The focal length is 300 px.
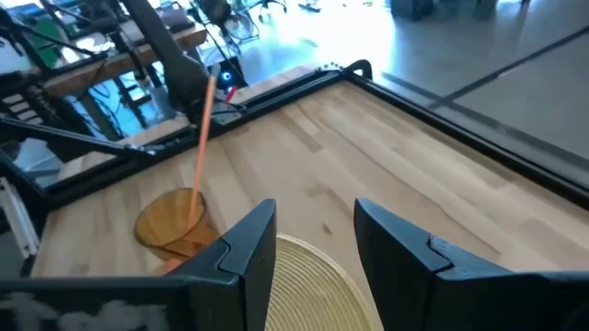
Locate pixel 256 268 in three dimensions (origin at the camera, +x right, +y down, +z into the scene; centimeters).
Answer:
(-0.8, 2.4, 6.9)

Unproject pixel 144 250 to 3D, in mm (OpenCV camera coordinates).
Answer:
(-233, 137, 475)

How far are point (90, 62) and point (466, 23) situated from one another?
9.917 ft

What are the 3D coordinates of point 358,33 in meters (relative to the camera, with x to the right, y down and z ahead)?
(0.702, -1.372, 3.159)

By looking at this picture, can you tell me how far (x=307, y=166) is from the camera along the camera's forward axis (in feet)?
1.779

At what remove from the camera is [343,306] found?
1.124 feet

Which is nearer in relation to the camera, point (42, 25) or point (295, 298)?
point (295, 298)

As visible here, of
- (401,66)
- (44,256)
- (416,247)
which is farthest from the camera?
(401,66)

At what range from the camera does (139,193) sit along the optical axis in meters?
0.591

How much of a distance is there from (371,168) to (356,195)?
0.208 ft

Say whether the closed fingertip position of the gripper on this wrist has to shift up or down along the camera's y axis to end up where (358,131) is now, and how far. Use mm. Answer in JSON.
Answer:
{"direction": "up", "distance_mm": 80}

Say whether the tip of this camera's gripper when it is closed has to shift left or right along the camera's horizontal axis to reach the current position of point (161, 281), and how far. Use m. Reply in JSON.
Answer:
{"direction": "left", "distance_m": 0.026}

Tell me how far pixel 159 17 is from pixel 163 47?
2.11 inches

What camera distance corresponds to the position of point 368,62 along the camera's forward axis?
2.396 ft

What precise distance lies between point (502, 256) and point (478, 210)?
0.069 metres

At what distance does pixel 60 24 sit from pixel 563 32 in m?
3.282

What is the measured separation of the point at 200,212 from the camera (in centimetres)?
37.4

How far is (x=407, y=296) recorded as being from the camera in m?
0.071

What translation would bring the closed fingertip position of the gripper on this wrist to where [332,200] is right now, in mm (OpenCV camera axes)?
(53, 39, 359)

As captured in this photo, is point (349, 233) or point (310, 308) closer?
point (310, 308)

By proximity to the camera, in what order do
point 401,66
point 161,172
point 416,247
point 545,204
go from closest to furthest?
point 416,247, point 545,204, point 161,172, point 401,66

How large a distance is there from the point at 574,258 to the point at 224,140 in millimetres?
596

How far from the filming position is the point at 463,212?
40.1 cm

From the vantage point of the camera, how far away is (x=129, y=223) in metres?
0.530

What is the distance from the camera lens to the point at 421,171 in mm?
472

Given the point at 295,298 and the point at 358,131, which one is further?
the point at 358,131

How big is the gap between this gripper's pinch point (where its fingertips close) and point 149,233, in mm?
321
